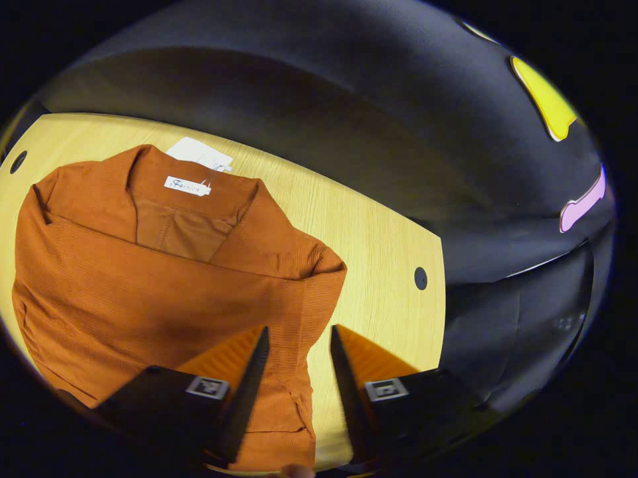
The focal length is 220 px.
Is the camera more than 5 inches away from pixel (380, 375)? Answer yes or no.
no
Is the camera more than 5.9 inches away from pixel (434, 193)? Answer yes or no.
yes
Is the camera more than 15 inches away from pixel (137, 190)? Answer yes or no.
no
